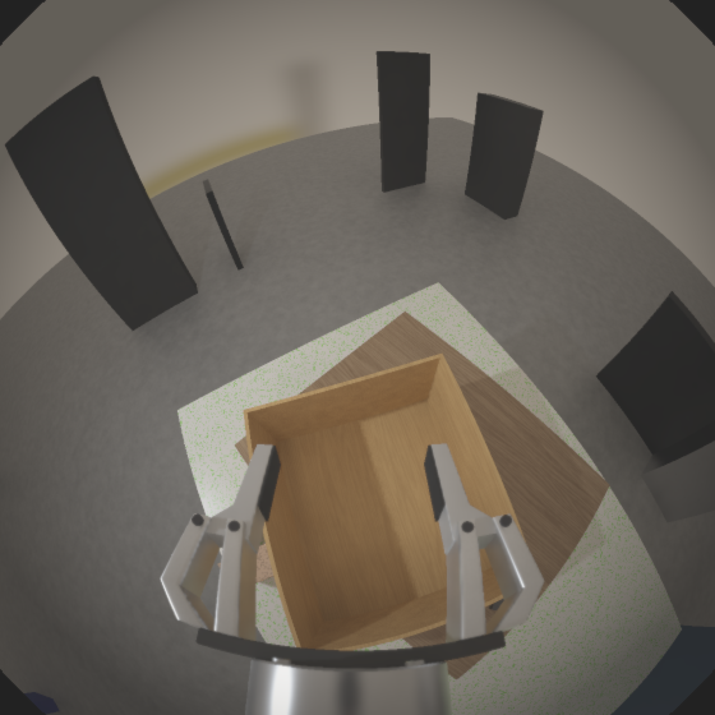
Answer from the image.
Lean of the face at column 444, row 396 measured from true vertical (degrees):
0°
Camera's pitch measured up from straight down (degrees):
33°
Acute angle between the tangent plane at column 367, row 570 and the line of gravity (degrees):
90°
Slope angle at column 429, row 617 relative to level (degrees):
90°
